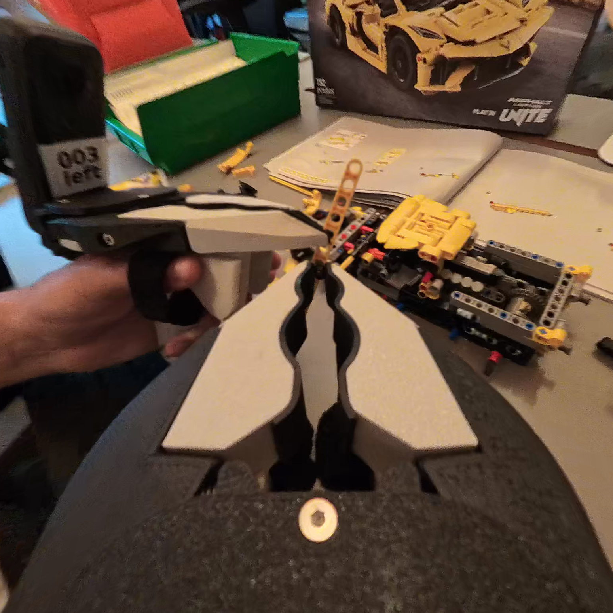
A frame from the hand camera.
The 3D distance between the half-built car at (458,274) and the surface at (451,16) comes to 37.1 cm.
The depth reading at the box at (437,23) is 39.4 cm.
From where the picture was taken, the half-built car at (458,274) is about 24.3 cm away.
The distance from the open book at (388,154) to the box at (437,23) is 17.0 cm.
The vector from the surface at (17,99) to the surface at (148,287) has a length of 11.0 cm.
